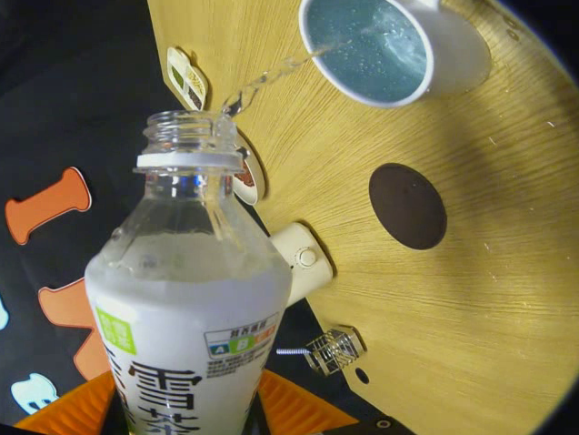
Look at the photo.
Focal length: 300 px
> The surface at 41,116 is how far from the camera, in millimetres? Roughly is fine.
712 millimetres
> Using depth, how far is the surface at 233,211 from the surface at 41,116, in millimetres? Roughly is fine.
1101 millimetres
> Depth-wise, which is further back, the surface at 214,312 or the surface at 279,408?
The surface at 279,408
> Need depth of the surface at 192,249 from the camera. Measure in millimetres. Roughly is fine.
72 millimetres
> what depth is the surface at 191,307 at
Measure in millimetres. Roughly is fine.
62 millimetres
